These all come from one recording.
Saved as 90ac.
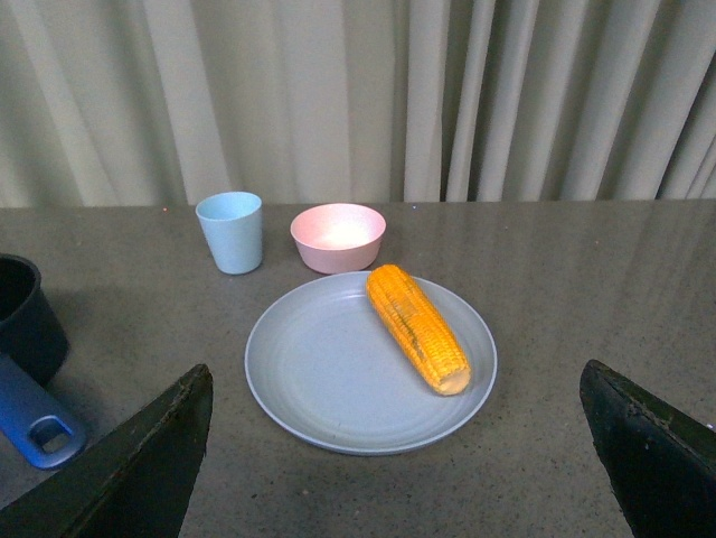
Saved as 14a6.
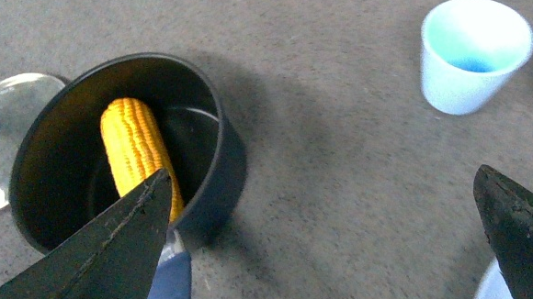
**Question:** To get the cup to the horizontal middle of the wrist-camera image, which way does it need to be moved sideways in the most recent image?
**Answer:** left

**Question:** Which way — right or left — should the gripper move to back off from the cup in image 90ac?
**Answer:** right

